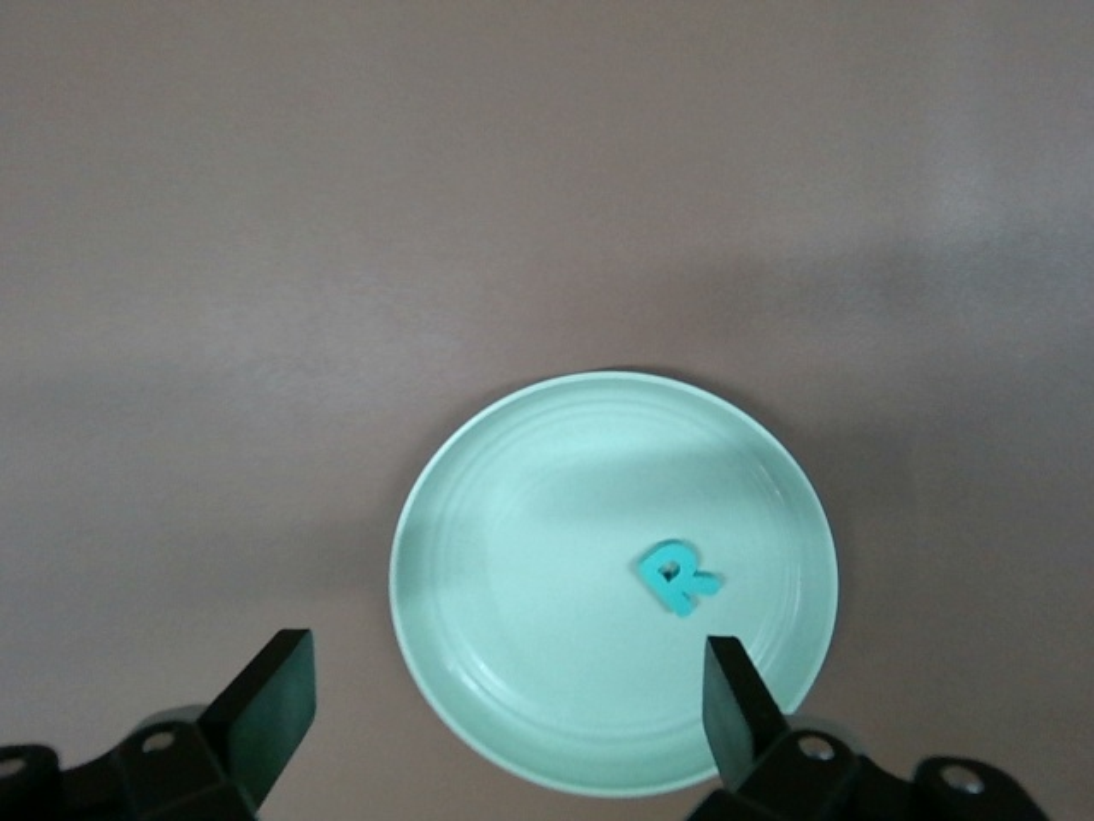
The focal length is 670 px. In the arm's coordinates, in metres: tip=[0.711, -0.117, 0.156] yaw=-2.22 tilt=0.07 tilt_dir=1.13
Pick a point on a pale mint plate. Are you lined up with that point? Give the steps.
Pale mint plate: pixel (612, 520)
Spot straight below the gripper: (552, 515)
Error right in the picture ~ 0.028 m
Error up in the picture ~ -0.002 m
Picture right, in the arm's axes = (cos(yaw), sin(yaw)) = (cos(-2.22), sin(-2.22)) = (-0.605, -0.797)
Picture up, in the arm's axes = (-sin(yaw), cos(yaw)) = (0.797, -0.605)
Move = error right * picture right + error up * picture up = 0.028 * (-0.605, -0.797) + (-0.002) * (0.797, -0.605) = (-0.019, -0.021) m
Goal = tip + move = (0.711, -0.117) + (-0.019, -0.021) = (0.692, -0.138) m
Length of the move = sqrt((-0.019)**2 + (-0.021)**2) = 0.028 m
Lined up (within 0.02 m)? 0.028 >= 0.02, so no
